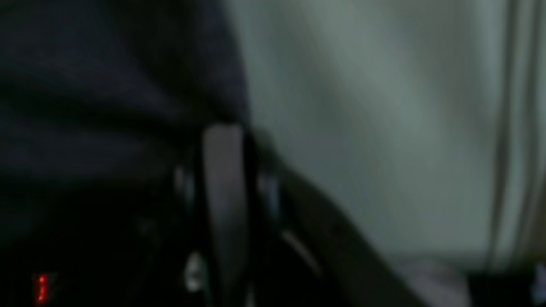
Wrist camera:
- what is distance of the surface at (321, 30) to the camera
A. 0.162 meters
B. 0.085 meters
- A
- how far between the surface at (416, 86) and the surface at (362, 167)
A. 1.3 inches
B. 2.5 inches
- A
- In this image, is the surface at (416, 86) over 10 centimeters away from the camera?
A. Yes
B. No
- A
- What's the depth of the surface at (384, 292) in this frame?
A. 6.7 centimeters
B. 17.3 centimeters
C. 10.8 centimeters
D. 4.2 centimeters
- A
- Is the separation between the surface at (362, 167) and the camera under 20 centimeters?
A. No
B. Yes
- B
